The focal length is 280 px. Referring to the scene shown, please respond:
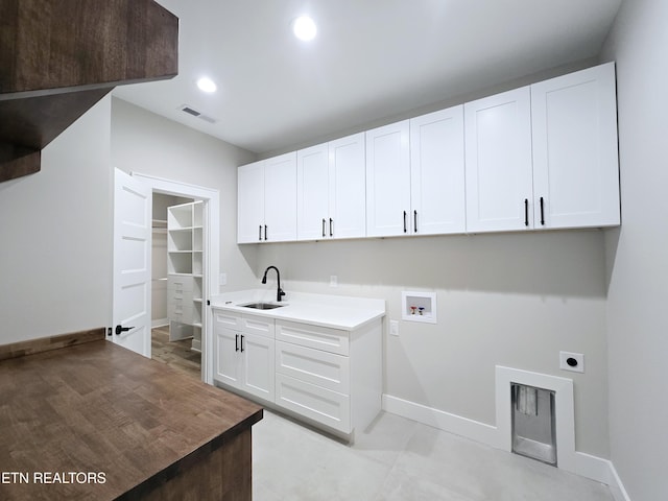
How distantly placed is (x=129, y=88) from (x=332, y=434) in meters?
3.10

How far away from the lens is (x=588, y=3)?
4.71 feet

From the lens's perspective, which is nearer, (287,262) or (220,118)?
(220,118)

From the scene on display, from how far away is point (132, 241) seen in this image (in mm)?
2117

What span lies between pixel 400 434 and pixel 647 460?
137 centimetres

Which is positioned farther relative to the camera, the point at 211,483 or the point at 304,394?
the point at 304,394

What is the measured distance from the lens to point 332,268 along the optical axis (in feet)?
9.50

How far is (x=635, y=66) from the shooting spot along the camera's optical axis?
1.32 metres

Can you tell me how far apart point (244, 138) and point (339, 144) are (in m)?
1.21

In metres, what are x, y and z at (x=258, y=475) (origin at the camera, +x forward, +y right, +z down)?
(1.78, -0.48, 1.42)

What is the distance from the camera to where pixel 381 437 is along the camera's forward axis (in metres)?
2.14

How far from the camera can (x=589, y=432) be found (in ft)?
5.85

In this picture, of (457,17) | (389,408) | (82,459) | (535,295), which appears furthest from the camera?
(389,408)

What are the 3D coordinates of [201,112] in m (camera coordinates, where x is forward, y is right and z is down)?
(2.53, -1.19, -1.24)

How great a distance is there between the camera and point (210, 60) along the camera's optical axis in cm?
185

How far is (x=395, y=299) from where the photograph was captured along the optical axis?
252cm

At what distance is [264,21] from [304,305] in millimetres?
2282

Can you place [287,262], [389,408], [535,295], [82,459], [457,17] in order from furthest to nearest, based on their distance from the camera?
[287,262]
[389,408]
[535,295]
[457,17]
[82,459]

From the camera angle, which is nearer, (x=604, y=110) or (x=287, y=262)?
(x=604, y=110)

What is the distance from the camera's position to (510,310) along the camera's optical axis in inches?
80.0

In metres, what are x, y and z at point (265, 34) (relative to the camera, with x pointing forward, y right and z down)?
(1.63, -0.40, -1.25)

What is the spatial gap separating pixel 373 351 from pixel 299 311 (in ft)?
2.42

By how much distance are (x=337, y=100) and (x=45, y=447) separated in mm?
2499
